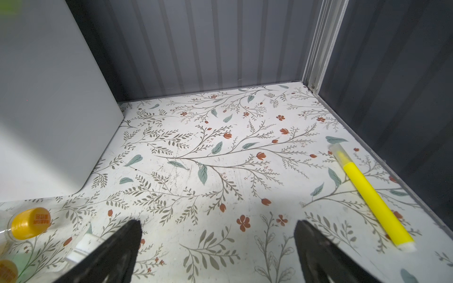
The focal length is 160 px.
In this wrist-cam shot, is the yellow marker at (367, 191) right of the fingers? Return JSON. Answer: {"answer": true}
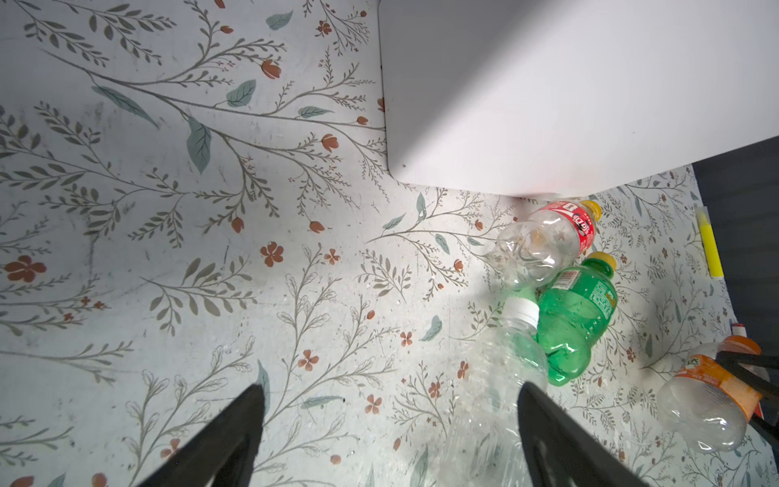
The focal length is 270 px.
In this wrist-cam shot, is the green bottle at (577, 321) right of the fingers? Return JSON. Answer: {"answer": true}
